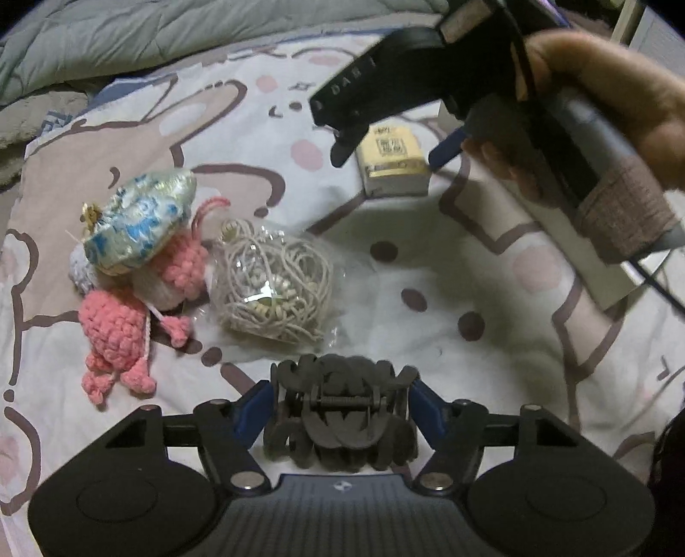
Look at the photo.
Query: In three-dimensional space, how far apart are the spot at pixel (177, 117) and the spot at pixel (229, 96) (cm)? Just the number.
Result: 6.9
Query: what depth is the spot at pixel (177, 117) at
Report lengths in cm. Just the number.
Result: 30.0
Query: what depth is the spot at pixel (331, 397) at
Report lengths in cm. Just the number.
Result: 13.2
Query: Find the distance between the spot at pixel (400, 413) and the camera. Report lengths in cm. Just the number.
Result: 13.3
